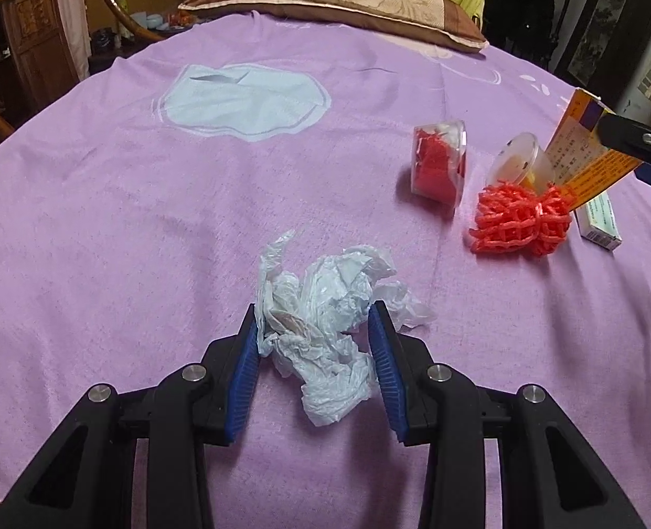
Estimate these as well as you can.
<question>From this vantage point, how far off is pixel <259, 456>? Reply in plain English.</question>
<answer>Its depth is about 0.10 m.</answer>
<question>How far away does pixel <381, 37> sit from the point where this was shot? Reply in plain English.</question>
<answer>The camera is 0.43 m from pixel <381, 37>.</answer>
<question>I want to know how far pixel <335, 140> is from the camera. Reply in plain English.</question>
<answer>0.22 m from the camera.</answer>
<question>What depth does the camera see pixel <347, 393> at? Reply in plain English.</question>
<answer>I'd say 0.11 m.</answer>
<question>Estimate depth: pixel <108, 251>. Reply in plain English.</question>
<answer>Roughly 0.14 m from the viewpoint.</answer>
